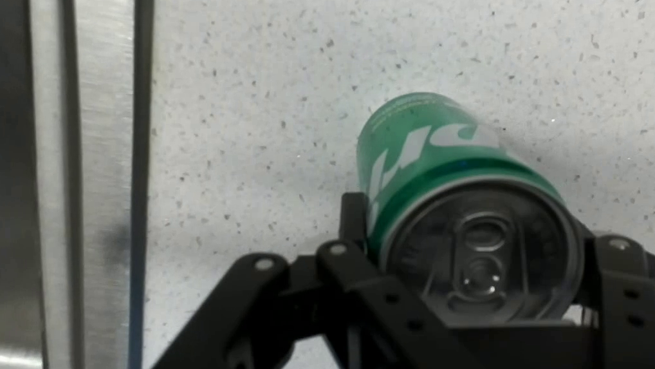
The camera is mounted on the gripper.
I'd like the distance from the camera to the spot at (49, 299). (in mm)
Approximately 234 mm.
Could you work out the distance between the spot at (504, 52) and the spot at (469, 289) in mm?
Approximately 115 mm.
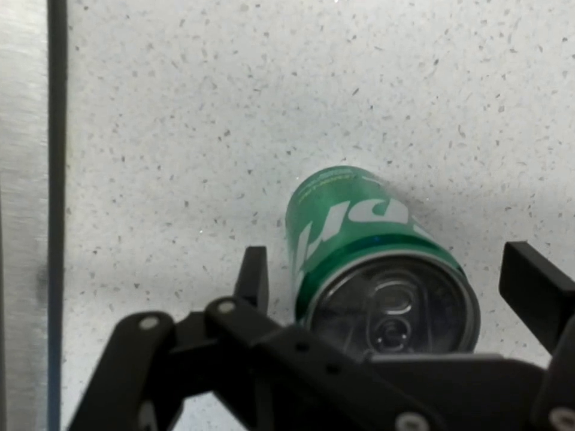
I'd like the distance from the camera to the spot at (452, 146). (in mm)
Approximately 212 mm.
Could you work out the distance between the spot at (327, 168) and the spot at (175, 132) in mm?
Approximately 72 mm.
